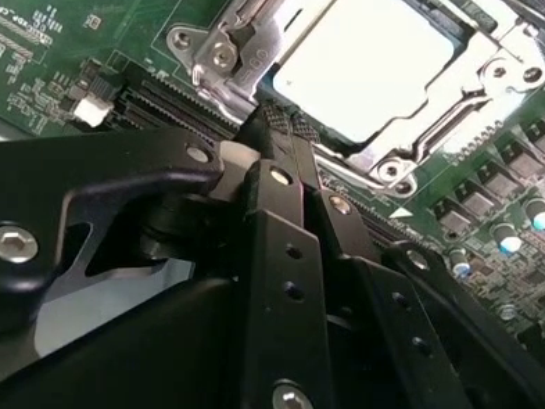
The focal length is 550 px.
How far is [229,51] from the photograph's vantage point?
0.530 ft

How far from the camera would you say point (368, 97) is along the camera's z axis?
0.170 m

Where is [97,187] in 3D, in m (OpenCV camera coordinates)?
(-0.028, -0.003, 0.087)

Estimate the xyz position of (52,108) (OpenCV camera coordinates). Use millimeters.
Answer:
(-75, -33, 182)

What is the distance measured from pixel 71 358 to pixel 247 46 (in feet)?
0.384

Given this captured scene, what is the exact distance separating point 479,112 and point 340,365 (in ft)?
0.388

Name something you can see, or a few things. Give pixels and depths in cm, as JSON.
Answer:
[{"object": "cpu cover", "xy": [490, 81], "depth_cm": 16.7}]

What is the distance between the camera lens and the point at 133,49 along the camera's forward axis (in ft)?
0.552

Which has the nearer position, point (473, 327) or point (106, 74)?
point (473, 327)

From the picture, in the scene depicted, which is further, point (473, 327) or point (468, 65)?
point (468, 65)

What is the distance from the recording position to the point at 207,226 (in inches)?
4.36

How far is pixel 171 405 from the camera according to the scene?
0.212 feet

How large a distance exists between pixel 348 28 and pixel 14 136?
119 millimetres

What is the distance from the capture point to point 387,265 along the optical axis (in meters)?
0.118

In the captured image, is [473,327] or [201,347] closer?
[201,347]

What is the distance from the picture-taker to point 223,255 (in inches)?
4.07

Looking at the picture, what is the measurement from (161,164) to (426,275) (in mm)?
58

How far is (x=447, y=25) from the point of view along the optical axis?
0.523 feet
